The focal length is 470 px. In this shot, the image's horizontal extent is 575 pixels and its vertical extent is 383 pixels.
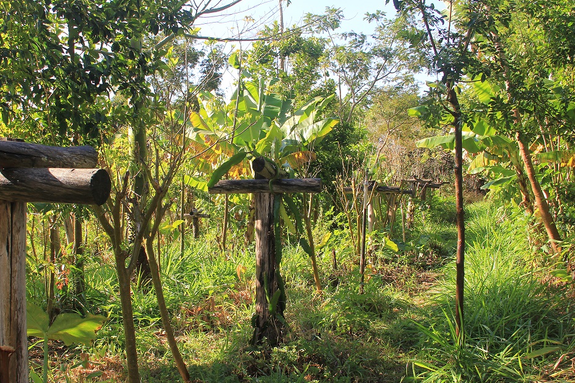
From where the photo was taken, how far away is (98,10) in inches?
109

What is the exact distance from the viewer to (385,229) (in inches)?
338

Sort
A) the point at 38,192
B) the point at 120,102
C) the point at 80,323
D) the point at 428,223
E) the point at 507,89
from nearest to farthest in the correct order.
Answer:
1. the point at 38,192
2. the point at 80,323
3. the point at 120,102
4. the point at 507,89
5. the point at 428,223

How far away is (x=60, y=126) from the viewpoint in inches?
114

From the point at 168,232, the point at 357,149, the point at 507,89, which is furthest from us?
the point at 357,149

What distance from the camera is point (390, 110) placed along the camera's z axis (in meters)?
19.0

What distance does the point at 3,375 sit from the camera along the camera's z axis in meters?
1.12

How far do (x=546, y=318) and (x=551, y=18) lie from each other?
8.70 feet

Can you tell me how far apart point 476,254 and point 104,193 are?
20.1ft

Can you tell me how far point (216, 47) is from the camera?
12.4ft

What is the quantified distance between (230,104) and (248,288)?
2662 millimetres

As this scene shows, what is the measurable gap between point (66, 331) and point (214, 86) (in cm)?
320

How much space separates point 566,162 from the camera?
617 cm

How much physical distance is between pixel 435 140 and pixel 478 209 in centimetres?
633

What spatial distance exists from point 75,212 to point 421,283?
187 inches

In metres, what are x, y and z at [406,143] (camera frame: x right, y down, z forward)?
(4.17, -1.68, 17.16)

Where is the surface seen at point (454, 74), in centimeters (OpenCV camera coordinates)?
(126, -89, 371)

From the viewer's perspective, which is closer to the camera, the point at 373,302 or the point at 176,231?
the point at 373,302

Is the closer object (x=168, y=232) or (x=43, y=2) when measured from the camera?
(x=43, y=2)

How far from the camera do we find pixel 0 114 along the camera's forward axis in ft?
12.0

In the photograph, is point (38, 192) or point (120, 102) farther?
point (120, 102)

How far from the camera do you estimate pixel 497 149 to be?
7.32m

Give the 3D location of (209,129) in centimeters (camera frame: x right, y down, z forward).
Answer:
(-113, -90, 683)
